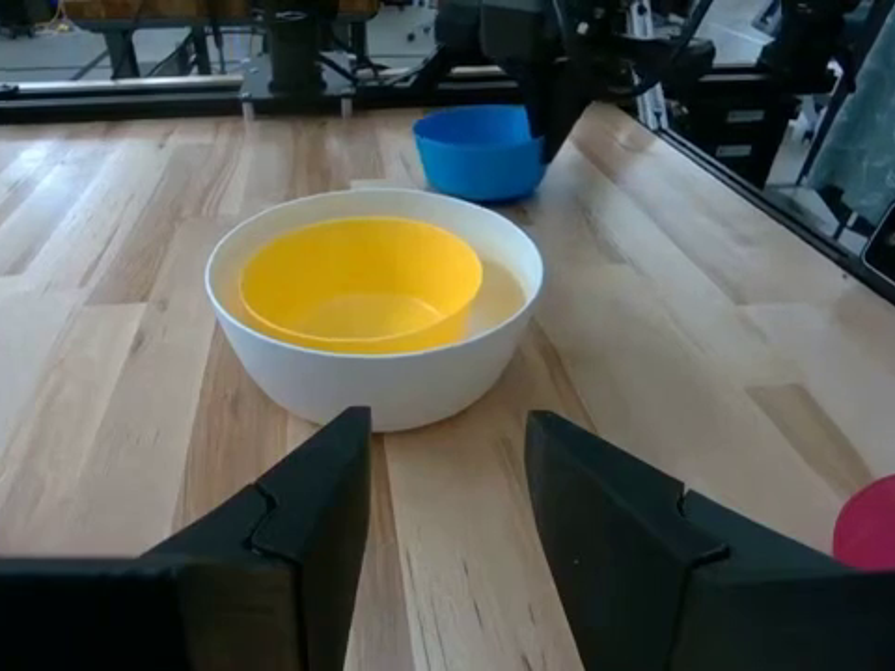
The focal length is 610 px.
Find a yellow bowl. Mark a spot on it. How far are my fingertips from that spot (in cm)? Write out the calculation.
Where the fingertips would meet: pixel (454, 447), depth ~ 11.0 cm
Yellow bowl: pixel (362, 280), depth ~ 36.3 cm
Ahead = object depth - fingertip depth = 36.3 - 11.0 = 25.3 cm
Right of the fingertips ~ -3.2 cm
Down from the fingertips ~ -5.6 cm
Straight-line distance = sqrt(ahead**2 + right**2 + down**2) = sqrt(25.3**2 + (-3.2)**2 + (-5.6)**2) = 26.1 cm
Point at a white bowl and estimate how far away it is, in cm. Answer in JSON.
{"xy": [390, 386], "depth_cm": 25.3}
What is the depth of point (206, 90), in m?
0.72
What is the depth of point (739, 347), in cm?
33.0
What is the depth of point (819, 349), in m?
0.33
